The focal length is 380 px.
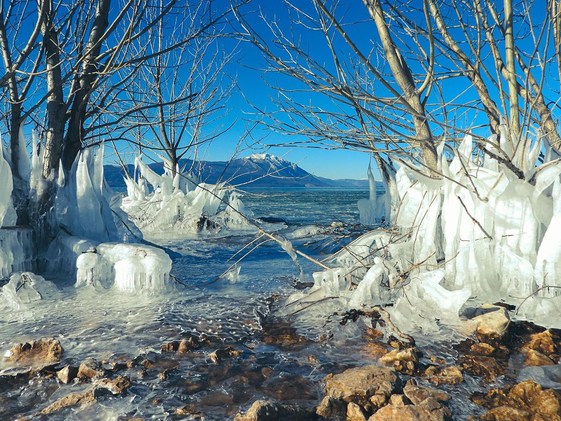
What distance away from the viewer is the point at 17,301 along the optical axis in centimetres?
302

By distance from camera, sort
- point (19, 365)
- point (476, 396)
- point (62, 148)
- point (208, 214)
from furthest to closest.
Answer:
point (208, 214) > point (62, 148) > point (19, 365) > point (476, 396)

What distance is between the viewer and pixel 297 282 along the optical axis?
402 cm

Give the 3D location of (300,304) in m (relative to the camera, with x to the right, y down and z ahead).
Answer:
(0.16, 0.73, 2.96)

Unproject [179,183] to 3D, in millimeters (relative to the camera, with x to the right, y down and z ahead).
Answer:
(-2475, -669, 9234)

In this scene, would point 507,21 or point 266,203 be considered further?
point 266,203

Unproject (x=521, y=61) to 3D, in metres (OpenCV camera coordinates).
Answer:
(2.09, -1.28, 3.27)

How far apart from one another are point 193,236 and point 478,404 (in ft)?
22.3

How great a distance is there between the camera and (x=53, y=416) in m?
1.59

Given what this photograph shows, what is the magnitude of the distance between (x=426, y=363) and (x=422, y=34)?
2.62m

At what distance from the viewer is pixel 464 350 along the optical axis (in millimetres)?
2139

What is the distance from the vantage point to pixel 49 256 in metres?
3.96

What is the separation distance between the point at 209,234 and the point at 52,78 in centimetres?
477

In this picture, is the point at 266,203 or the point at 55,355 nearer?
the point at 55,355

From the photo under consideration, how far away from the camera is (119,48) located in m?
3.44

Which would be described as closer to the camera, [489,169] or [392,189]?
[489,169]

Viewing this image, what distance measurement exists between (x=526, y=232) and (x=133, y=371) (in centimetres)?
269

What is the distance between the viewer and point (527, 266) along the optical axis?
2.58 m

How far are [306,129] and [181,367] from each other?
188cm

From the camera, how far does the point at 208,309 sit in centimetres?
307

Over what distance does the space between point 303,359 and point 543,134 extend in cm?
231

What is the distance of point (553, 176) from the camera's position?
252 centimetres

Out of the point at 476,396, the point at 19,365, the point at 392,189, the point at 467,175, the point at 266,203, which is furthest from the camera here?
the point at 266,203
